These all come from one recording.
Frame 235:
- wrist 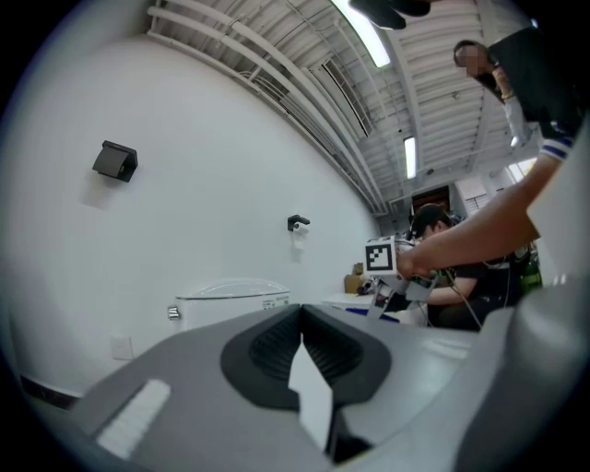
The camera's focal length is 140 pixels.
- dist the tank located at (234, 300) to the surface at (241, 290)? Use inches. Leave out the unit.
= 1.4
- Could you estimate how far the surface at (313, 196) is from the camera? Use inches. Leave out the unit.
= 59.5
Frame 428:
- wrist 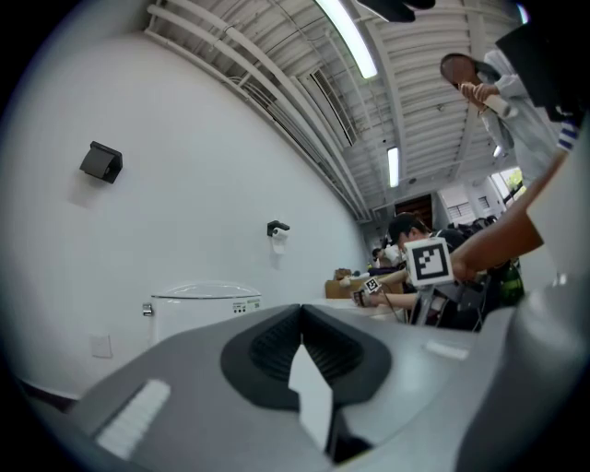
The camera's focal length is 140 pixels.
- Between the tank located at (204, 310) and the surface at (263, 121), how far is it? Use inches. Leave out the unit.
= 76.2
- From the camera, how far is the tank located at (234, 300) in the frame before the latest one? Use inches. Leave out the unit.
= 13.8
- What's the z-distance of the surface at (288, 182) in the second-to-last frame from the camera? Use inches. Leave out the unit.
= 47.8
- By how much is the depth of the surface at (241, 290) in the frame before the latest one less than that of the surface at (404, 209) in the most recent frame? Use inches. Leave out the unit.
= 135.4
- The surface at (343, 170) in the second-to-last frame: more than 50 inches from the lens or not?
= Yep
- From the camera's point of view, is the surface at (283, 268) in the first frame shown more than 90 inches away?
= Nope
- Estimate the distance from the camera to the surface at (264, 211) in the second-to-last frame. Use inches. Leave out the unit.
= 36.7
